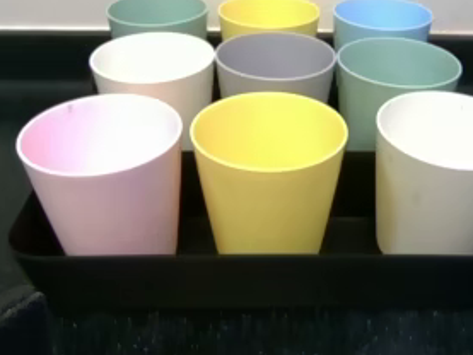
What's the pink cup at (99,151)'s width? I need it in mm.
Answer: About 66 millimeters
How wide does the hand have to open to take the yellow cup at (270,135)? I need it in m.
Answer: About 0.062 meters
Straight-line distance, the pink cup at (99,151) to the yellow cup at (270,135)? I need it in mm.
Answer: About 88 millimeters
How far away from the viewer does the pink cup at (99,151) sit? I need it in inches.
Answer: About 11.1 inches
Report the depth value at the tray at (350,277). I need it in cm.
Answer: About 26.4 centimeters
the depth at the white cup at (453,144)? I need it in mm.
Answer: About 294 millimeters
